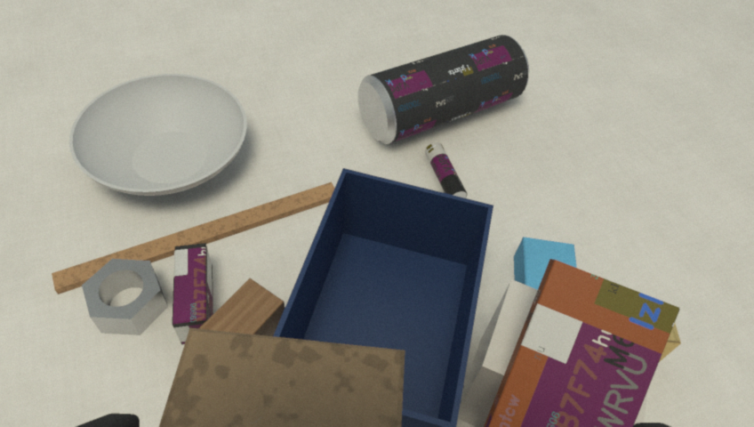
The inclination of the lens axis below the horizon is 52°.
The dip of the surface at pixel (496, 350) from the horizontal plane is 0°.
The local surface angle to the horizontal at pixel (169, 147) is 0°.
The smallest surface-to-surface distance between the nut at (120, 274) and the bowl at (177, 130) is 1.8 inches.
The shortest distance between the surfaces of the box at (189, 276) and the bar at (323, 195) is 0.5 inches.
